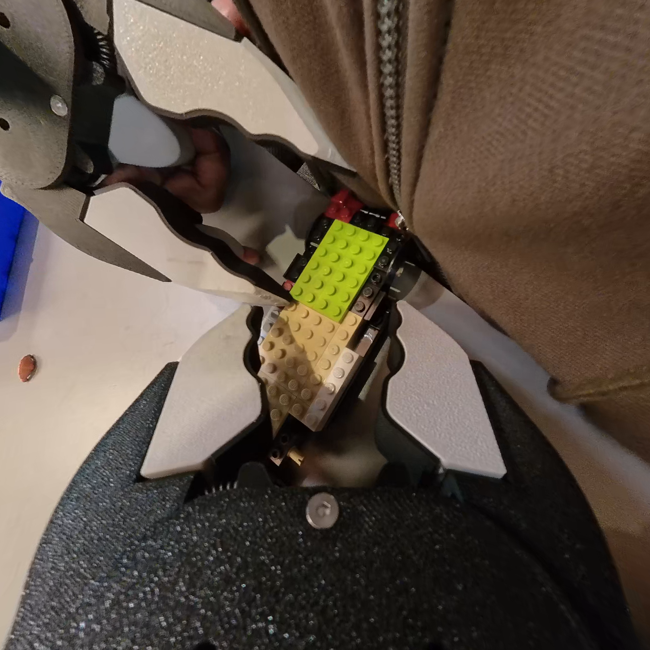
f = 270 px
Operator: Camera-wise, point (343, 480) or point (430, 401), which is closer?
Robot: point (430, 401)
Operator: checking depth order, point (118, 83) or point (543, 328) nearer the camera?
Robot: point (543, 328)
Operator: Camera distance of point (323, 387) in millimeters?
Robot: 127 mm
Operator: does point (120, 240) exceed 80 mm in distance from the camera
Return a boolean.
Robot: true
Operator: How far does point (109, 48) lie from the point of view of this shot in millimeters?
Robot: 97 mm
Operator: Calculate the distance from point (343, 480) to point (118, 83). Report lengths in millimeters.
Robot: 192 mm
